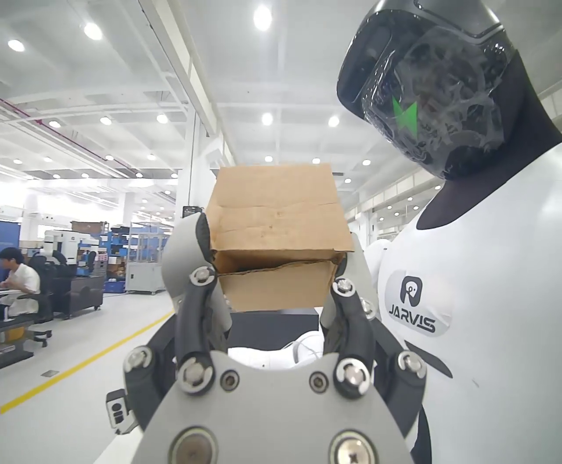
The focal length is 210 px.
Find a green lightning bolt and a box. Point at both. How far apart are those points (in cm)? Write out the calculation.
Green lightning bolt: at (406, 118), depth ≈ 23.9 cm
Box: at (282, 237), depth ≈ 10.9 cm
Difference in the image plane ≈ 20.6 cm
Depth difference = 23.9 − 10.9 = 13.0 cm
Total distance = √(difference in the image plane² + depth difference²) = √(20.6² + 13.0²) = 24.4 cm
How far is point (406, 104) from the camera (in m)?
0.229
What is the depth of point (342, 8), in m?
3.599
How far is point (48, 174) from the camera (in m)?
6.383
